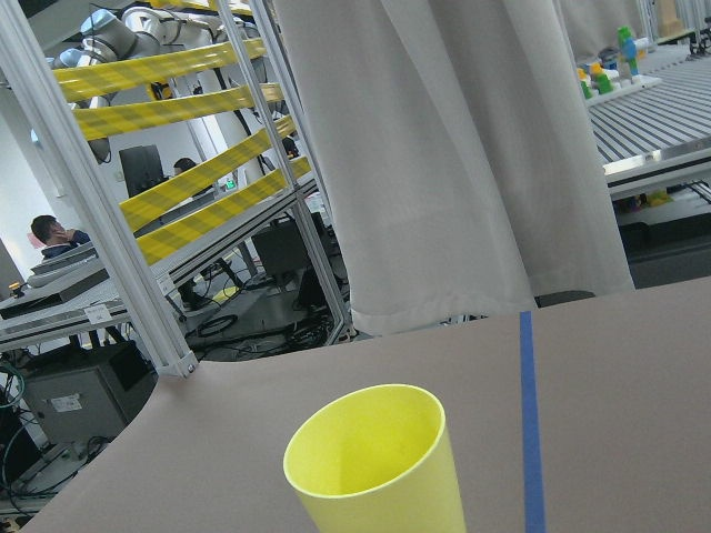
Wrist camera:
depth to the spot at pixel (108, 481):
456 millimeters
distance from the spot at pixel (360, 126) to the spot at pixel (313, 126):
96 millimeters
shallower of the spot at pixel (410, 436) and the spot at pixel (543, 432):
the spot at pixel (410, 436)
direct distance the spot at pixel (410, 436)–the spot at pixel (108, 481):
328 millimeters
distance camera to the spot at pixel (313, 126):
1024 millimeters
